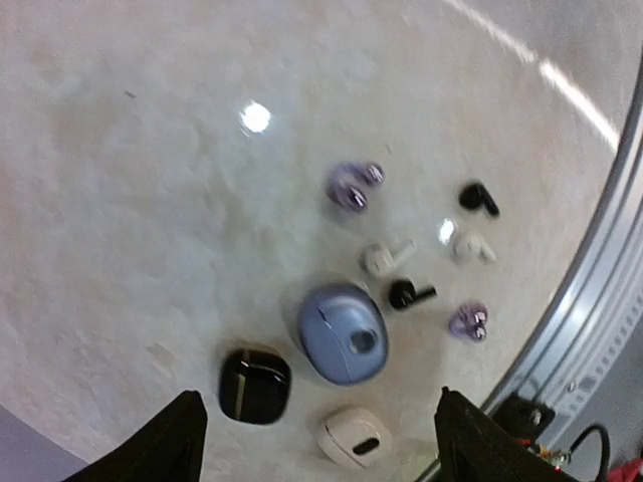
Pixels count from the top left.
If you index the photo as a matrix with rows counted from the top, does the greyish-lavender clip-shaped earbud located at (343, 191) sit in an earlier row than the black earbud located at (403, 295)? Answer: yes
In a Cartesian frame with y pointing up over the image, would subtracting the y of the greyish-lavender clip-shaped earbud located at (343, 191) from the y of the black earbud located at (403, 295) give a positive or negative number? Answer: negative
